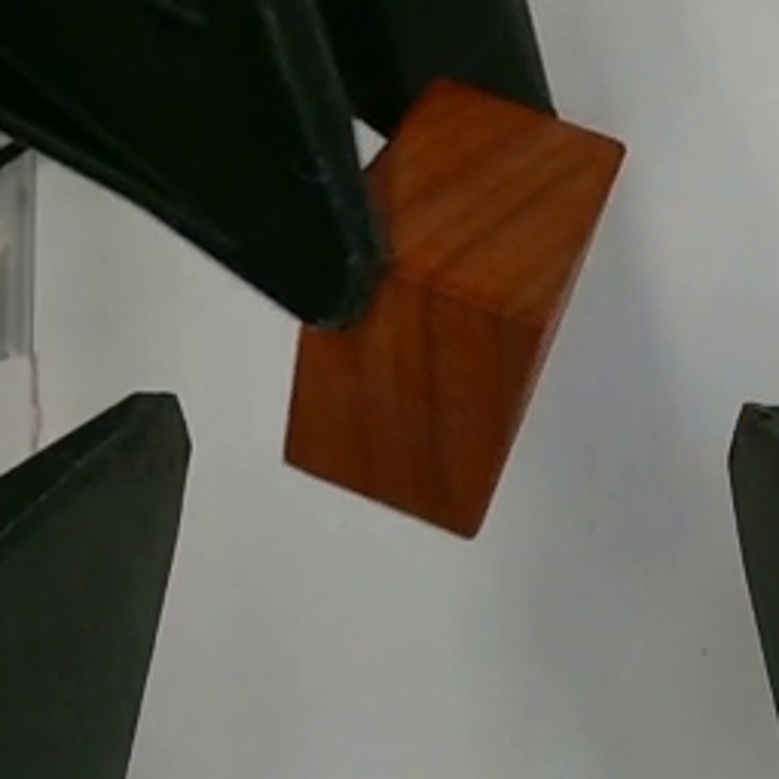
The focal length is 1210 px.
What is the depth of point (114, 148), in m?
0.14
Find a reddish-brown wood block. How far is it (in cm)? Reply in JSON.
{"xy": [410, 401], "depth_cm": 15.2}
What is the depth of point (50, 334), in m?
0.56
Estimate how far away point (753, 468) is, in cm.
13.8
